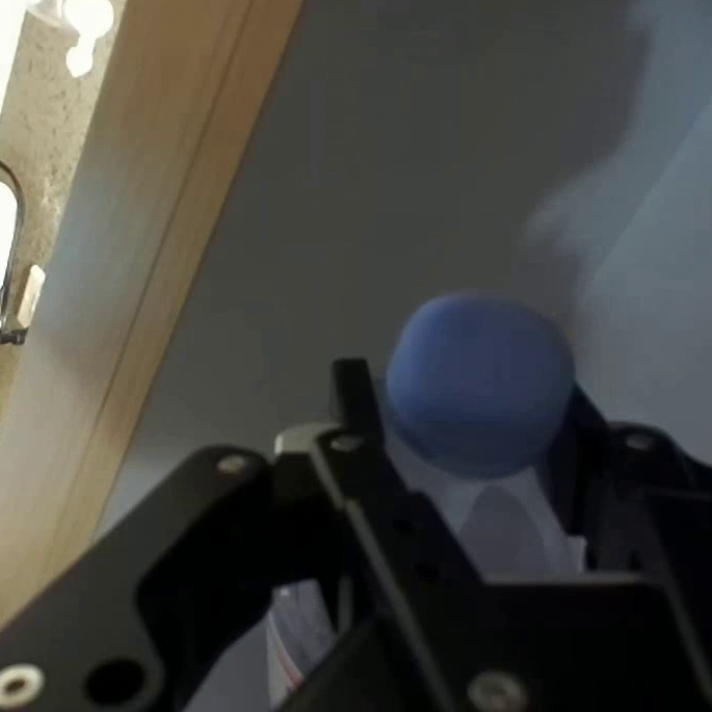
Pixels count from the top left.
In the real world, how wide is the blue cap near 479,377? ~0.036 meters
